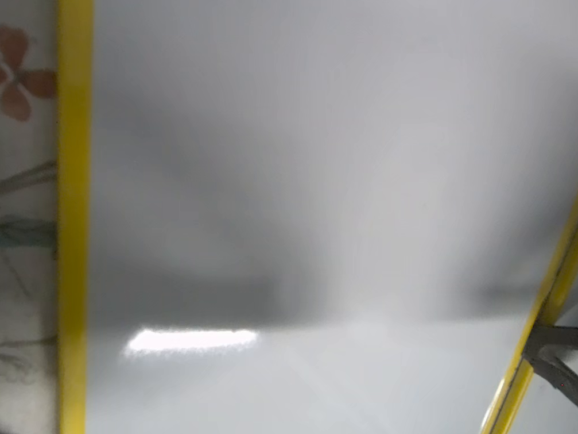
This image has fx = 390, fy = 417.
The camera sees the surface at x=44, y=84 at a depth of 7cm.
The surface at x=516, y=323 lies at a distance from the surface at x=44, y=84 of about 22cm.
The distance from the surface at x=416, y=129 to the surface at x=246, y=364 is 8cm.
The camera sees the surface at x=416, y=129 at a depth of 13cm.
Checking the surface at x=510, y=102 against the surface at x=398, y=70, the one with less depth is the surface at x=398, y=70.
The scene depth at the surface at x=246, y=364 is 11cm.
